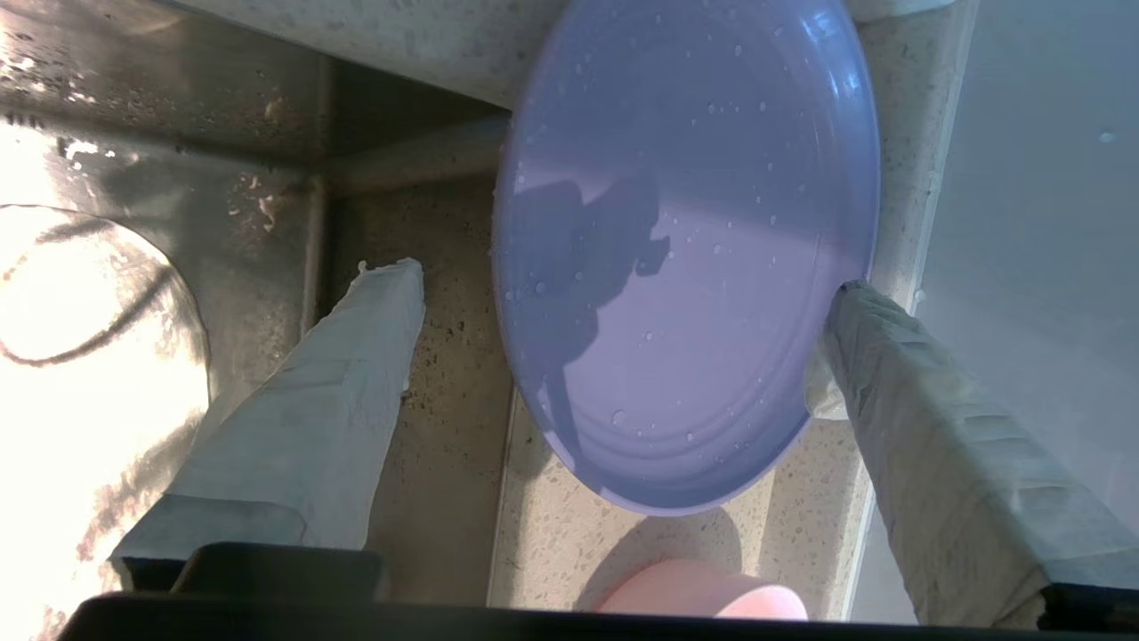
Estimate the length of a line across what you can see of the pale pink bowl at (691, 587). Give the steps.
Physical size ≈ 7.1 cm
Edge pixels: (619, 585), (795, 592)
Size in pixels = √((795 - 619)² + (592 - 585)²) = 176 px
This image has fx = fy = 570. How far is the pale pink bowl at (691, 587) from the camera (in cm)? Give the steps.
Depth = focal length × physical size / size in pixels = 570 × 7.1 / 176 = 23.0 cm
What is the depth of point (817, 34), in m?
0.209
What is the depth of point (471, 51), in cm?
16.2
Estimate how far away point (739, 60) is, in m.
0.198
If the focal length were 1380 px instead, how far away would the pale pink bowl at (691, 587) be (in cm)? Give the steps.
Depth = focal length × physical size / size in pixels = 1380 × 7.1 / 176 = 55.7 cm
